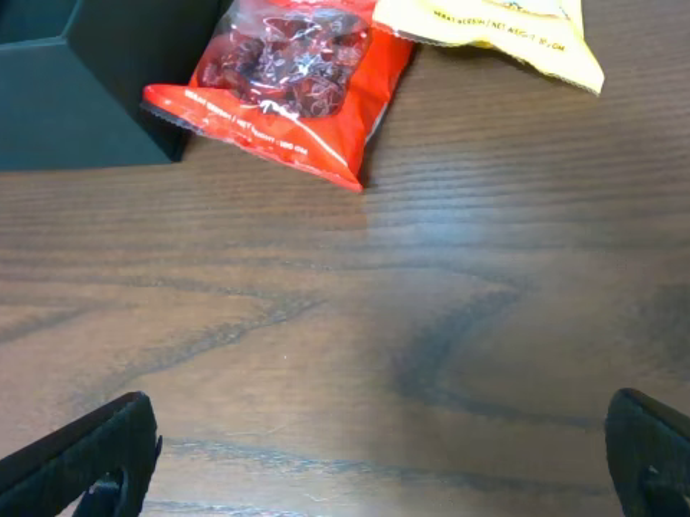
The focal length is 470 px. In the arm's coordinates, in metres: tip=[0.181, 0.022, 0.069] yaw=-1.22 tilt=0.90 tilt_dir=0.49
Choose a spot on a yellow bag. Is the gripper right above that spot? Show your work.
Yellow bag: at (529, 28)
Spot straight below the gripper: (412, 453)
Error right in the picture ~ 0.061 m
Error up in the picture ~ 0.175 m
Picture right, in the arm's axes = (cos(yaw), sin(yaw)) = (cos(-1.22), sin(-1.22)) = (0.344, -0.939)
Picture up, in the arm's axes = (-sin(yaw), cos(yaw)) = (0.939, 0.344)
Move = error right * picture right + error up * picture up = 0.061 * (0.344, -0.939) + 0.175 * (0.939, 0.344) = (0.185, 0.003) m
Goal = tip + move = (0.181, 0.022) + (0.185, 0.003) = (0.366, 0.025) m
Length of the move = sqrt(0.185**2 + 0.003**2) = 0.185 m
Lined up (within 0.02 m)? 0.185 >= 0.02, so no
